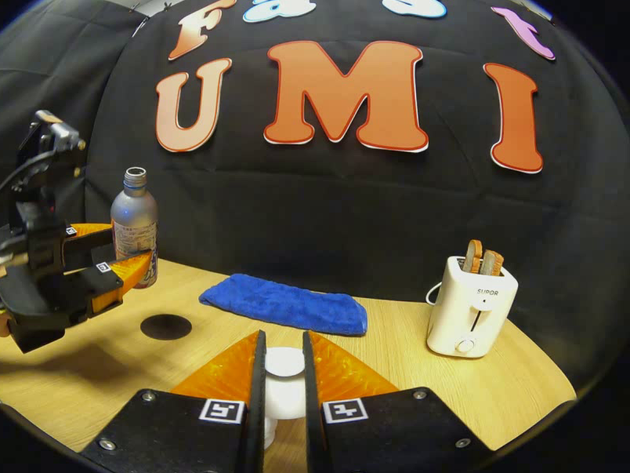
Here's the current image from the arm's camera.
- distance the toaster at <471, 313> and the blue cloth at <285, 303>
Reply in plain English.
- Around 0.361m.
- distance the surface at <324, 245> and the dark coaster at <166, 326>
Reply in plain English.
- Around 0.395m.
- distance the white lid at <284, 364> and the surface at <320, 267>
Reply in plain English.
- Around 0.491m.
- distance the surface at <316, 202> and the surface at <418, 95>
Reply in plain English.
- Around 0.364m.
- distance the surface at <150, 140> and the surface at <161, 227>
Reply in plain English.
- Around 0.345m.
